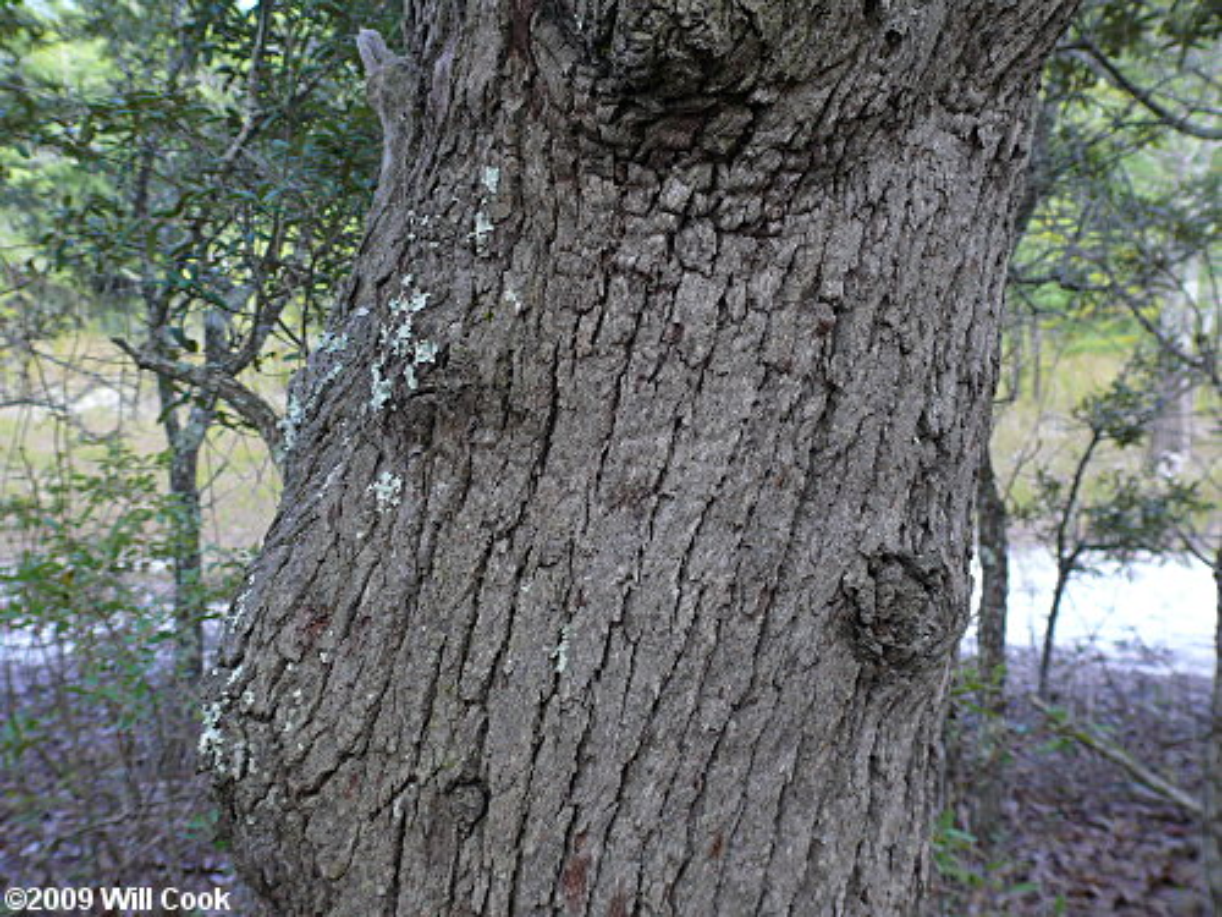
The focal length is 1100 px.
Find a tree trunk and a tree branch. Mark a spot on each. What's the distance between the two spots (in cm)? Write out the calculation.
Tree trunk: pixel (991, 651), depth ≈ 270.3 cm
Tree branch: pixel (216, 387), depth ≈ 178.6 cm
Difference in the image plane ≈ 168.8 cm
Depth difference = 270.3 - 178.6 = 91.7 cm
Total distance = √(difference in the image plane² + depth difference²) = √(168.8² + 91.7²) = 192.1 cm
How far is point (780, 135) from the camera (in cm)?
103.9
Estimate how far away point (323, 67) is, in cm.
222.8
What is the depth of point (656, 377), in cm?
107.2
